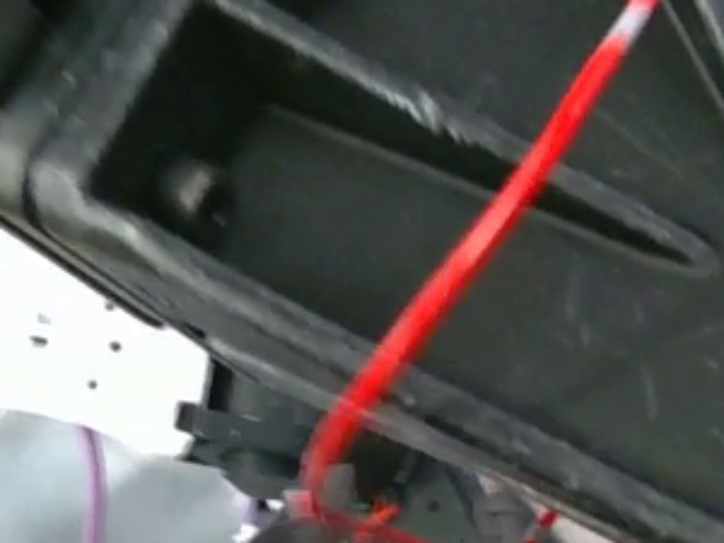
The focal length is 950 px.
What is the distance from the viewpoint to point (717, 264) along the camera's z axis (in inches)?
3.13

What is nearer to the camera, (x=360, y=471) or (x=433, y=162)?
(x=433, y=162)

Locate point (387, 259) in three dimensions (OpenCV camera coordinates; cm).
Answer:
(0.2, -0.1, 8.4)

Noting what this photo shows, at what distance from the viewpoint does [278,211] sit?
8.7cm

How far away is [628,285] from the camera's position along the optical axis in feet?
0.262

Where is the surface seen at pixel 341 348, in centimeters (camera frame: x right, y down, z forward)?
(-0.2, 0.6, 7.7)

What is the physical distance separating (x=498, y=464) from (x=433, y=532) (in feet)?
1.345

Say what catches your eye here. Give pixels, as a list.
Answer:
- red cable (486, 240)

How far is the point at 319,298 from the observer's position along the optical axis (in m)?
0.084

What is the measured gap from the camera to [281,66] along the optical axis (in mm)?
84

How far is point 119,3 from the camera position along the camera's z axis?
8.1 centimetres

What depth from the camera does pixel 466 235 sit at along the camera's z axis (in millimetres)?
83

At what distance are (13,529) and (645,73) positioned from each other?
0.714 metres

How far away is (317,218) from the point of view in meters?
0.086

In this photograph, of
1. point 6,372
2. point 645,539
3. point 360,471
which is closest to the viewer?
point 645,539

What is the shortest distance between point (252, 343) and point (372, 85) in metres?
0.025

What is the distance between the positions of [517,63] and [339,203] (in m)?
0.021

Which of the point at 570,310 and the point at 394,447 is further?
the point at 394,447
